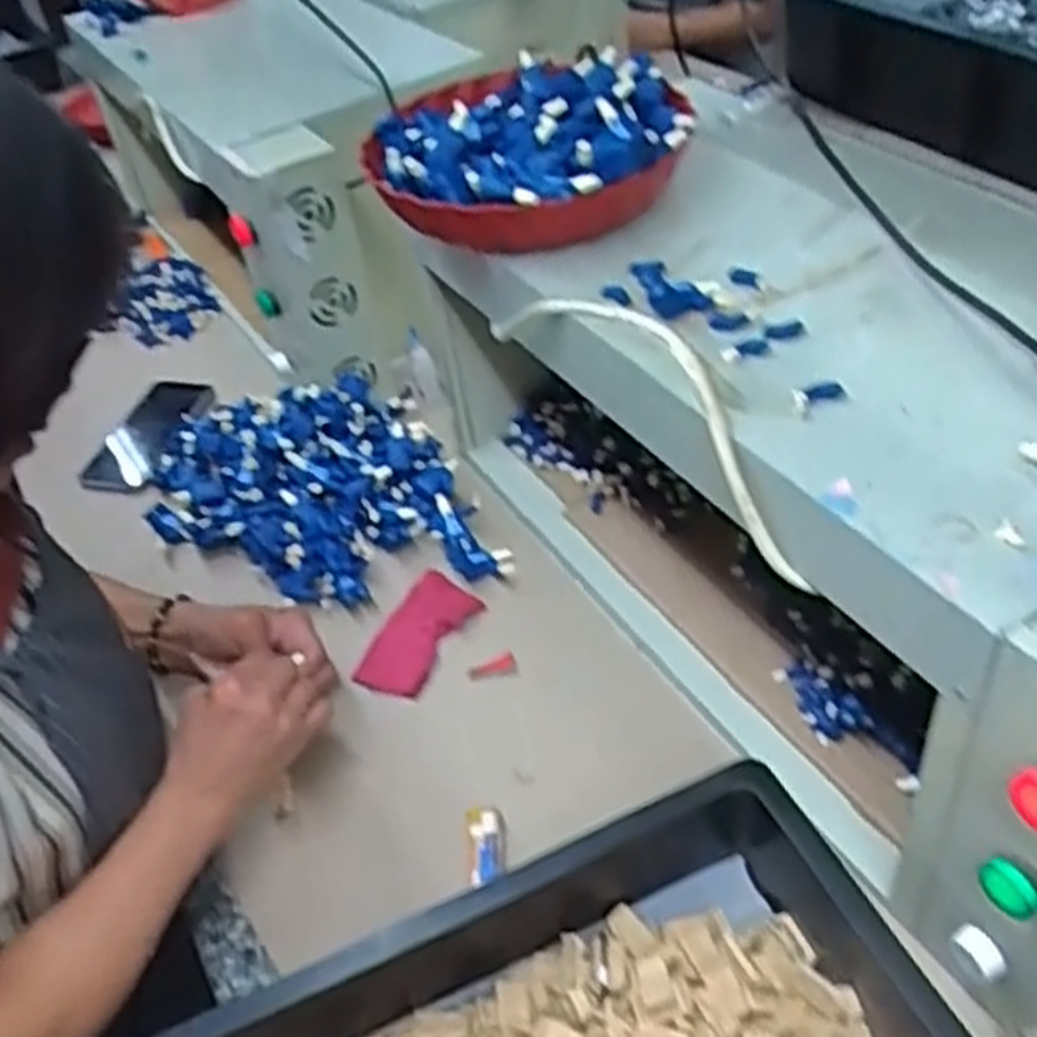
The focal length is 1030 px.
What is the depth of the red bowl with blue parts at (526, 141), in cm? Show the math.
Edge pixels: (391, 210), (686, 97)
Actual size across the view ≈ 23.1 cm
Size in pixels = sqrt((686 - 391)^2 + (210 - 97)^2) = 316 px
Distance = focal length * actual size / size in pixels = 1030 * 23.1 / 316 = 75.3 cm
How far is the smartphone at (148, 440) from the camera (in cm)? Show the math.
Edge pixels: (188, 383), (100, 491)
Actual size across the view ≈ 14.7 cm
Size in pixels = sqrt((188 - 100)^2 + (491 - 383)^2) = 139 px
Distance = focal length * actual size / size in pixels = 1030 * 14.7 / 139 = 108.9 cm
